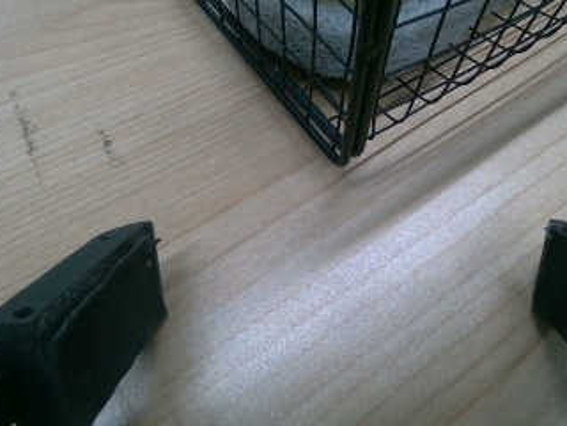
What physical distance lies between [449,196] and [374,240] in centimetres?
2.7

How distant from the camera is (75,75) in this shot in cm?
14.0

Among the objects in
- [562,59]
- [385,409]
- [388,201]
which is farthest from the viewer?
[562,59]

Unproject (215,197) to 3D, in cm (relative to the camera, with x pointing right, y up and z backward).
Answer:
(-2.0, 0.4, -11.5)

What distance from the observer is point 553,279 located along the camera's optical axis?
7.8cm

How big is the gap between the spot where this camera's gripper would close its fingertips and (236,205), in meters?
0.032

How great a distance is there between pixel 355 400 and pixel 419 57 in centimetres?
9.9

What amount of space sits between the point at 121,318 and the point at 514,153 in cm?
11.7

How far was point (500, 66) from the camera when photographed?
0.132 meters

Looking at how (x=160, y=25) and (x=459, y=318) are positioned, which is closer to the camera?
(x=459, y=318)

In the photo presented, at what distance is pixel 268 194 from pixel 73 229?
0.056 m

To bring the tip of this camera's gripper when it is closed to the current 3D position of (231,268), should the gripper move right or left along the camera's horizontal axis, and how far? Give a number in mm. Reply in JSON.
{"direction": "left", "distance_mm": 30}

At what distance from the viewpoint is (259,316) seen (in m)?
0.098

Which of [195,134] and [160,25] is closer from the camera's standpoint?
[195,134]

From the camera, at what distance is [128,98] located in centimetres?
13.4

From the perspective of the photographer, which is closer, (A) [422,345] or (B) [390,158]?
(A) [422,345]

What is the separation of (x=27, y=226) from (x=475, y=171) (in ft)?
0.436

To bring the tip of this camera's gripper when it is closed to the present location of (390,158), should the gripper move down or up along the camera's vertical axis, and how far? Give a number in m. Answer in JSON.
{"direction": "up", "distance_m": 0.024}

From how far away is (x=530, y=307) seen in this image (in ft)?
0.311

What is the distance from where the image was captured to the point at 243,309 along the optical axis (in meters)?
0.099

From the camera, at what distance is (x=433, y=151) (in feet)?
0.386

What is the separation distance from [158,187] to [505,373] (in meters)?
0.106

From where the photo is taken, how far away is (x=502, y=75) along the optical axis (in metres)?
0.130

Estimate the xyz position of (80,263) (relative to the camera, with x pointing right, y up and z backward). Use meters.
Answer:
(-0.034, -0.008, -0.067)

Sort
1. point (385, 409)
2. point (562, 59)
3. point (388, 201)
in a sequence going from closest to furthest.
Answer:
point (385, 409) < point (388, 201) < point (562, 59)

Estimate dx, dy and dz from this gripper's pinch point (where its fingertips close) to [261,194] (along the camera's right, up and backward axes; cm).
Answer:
(-2.3, 1.3, -0.2)

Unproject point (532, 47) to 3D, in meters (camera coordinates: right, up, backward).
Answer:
(0.092, 0.061, -0.136)
